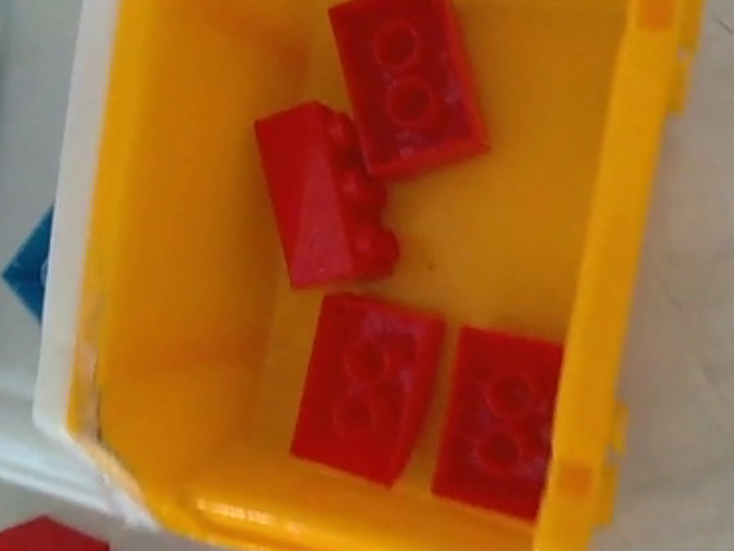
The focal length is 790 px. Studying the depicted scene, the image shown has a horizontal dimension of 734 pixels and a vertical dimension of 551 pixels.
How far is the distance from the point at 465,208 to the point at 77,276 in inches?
4.19

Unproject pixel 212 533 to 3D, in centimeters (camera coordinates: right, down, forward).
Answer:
(-4.2, 7.1, 21.6)

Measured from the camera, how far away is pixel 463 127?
213 millimetres

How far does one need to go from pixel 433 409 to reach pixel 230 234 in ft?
0.25

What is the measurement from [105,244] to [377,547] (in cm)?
10.0

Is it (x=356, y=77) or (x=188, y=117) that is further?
(x=356, y=77)

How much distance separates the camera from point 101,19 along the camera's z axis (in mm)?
182

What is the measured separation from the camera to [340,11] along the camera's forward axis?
0.22 m

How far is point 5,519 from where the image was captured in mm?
297

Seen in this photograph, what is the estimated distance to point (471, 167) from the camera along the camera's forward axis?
0.748 feet

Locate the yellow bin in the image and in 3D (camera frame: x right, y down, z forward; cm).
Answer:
(632, 135), at (4.9, -2.5, 14.3)

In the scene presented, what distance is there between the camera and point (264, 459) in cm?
23.2

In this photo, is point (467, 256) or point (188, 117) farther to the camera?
point (467, 256)

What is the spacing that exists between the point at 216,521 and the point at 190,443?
0.89 inches

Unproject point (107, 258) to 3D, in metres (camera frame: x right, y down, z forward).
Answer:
(-0.058, -0.004, 0.182)

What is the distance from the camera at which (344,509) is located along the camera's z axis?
0.21 m

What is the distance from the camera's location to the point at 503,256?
0.23m
